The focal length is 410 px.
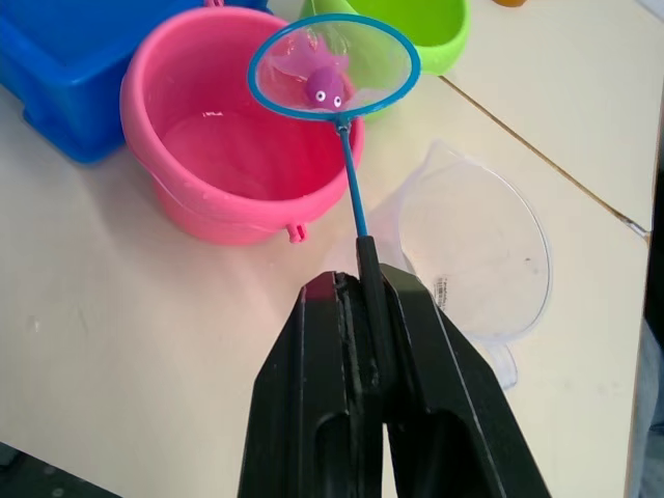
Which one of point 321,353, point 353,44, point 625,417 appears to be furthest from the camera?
point 625,417

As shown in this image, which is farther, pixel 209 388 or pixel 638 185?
pixel 638 185

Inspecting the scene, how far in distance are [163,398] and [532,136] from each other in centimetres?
37.6

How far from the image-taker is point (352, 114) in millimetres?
170

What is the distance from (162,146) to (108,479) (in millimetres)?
158

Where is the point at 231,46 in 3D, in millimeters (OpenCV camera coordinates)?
(-51, -102, 205)

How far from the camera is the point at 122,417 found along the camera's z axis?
0.204 meters

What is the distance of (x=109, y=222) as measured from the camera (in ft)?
0.757

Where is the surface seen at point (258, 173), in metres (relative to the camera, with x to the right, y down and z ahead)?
(-0.046, -0.045, 0.256)

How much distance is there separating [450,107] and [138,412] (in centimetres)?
32.5

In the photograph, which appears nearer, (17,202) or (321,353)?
(321,353)

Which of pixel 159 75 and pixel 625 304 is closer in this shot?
pixel 159 75

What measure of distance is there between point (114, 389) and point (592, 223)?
1.322 ft

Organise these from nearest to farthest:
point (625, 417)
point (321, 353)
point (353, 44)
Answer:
point (321, 353), point (353, 44), point (625, 417)

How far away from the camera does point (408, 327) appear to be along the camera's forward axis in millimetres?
66

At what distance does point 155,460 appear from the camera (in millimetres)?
202

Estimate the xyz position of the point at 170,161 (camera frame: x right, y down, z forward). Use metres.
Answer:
(-0.065, -0.034, 0.162)

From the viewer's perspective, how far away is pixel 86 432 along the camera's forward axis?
0.643 ft

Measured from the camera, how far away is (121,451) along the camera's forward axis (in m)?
0.198

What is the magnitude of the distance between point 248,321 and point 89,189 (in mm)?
119

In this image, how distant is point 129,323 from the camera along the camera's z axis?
220mm

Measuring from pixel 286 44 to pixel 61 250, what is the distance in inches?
6.39

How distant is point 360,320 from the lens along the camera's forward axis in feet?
0.237
